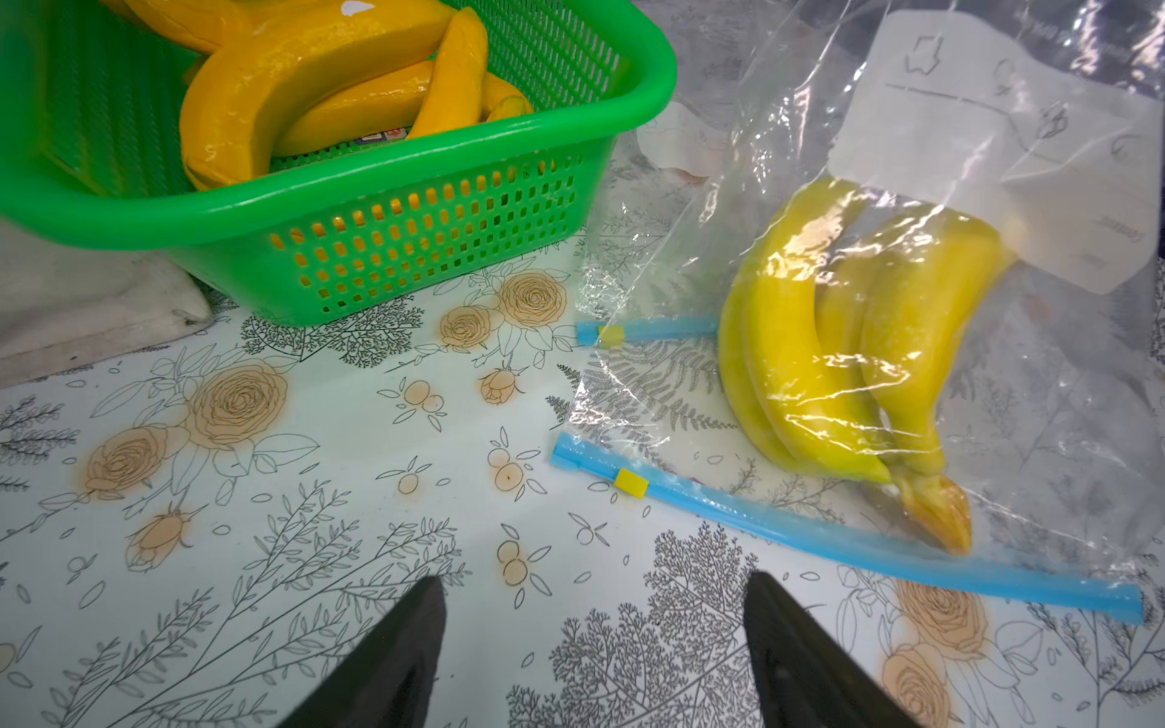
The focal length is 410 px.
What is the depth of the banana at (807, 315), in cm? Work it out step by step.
Physical size ≈ 11.2 cm
Edge pixels: (796, 193), (821, 470)
Apparent size = √((821 - 796)² + (470 - 193)²) = 278 px
Distance = focal length × physical size / apparent size = 410 × 11.2 / 278 = 16.5 cm
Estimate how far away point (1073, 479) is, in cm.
22.0
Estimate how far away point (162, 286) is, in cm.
19.0
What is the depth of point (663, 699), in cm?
15.2
